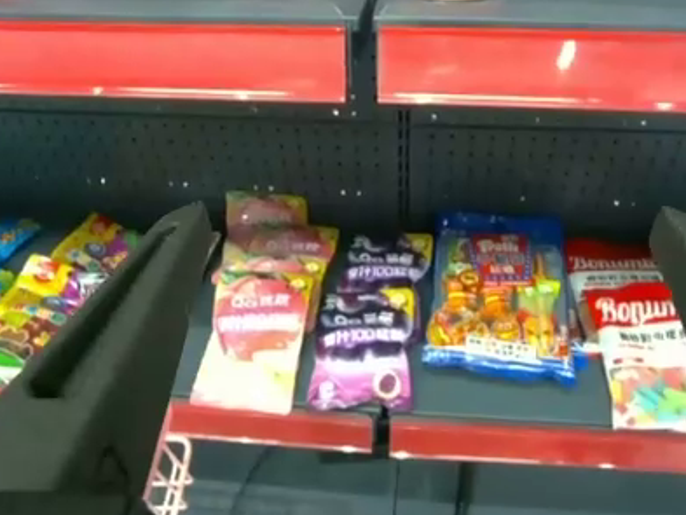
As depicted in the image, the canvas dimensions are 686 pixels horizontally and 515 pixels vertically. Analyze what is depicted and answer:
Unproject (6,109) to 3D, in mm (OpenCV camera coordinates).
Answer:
(-416, -184, 736)

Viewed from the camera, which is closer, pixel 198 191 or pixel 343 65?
pixel 343 65

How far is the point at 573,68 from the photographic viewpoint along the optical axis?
11.24 inches

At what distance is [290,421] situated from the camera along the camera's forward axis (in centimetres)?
59.3

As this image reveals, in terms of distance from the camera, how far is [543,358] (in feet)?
1.89

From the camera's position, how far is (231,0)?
0.33 meters

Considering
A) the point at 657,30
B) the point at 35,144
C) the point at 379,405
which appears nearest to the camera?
the point at 657,30

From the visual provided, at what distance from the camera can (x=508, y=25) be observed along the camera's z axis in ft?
0.93

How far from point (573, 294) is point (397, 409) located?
256 millimetres

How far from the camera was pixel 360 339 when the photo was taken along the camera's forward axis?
2.076ft

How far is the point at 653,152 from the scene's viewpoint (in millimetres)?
651

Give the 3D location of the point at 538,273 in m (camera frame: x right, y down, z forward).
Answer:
(0.234, 0.019, 0.659)

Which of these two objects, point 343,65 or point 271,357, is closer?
point 343,65

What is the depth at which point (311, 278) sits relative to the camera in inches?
26.57

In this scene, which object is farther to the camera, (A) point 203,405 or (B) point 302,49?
(A) point 203,405

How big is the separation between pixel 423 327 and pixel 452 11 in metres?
0.41

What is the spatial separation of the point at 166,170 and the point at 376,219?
284 millimetres

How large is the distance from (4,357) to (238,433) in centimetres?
28.5

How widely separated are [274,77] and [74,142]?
53.5 cm

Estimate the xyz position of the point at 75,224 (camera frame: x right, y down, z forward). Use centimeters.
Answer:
(-37.6, -4.7, 83.6)

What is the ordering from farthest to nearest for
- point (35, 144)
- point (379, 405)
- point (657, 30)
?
1. point (35, 144)
2. point (379, 405)
3. point (657, 30)

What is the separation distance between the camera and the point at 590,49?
0.28 metres

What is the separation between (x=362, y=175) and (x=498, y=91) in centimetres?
43.5
